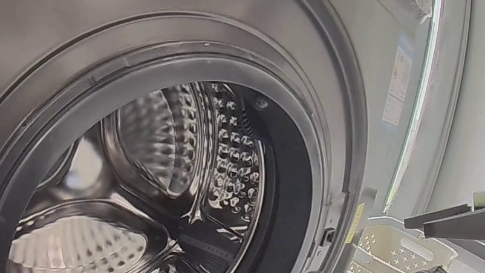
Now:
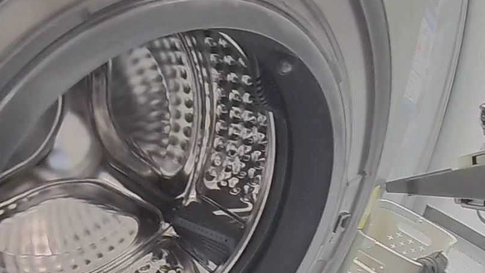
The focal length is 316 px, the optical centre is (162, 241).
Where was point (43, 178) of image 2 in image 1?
[59, 197]
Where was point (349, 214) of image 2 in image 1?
[335, 229]
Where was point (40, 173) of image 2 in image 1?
[57, 192]
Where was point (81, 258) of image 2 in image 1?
[93, 272]
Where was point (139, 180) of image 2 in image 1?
[147, 200]
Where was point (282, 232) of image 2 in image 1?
[273, 247]
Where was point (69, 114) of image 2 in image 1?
[83, 140]
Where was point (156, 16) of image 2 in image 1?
[150, 75]
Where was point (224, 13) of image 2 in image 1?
[205, 67]
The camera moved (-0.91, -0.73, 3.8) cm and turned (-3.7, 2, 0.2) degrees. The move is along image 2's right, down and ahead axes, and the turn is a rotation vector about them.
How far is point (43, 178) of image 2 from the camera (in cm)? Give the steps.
Same point in image 1: (59, 197)
Lens distortion: too large to triangulate
Depth ≈ 40.6 cm
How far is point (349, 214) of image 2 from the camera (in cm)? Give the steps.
Same point in image 1: (335, 229)
Lens distortion: too large to triangulate
Depth ≈ 30.5 cm
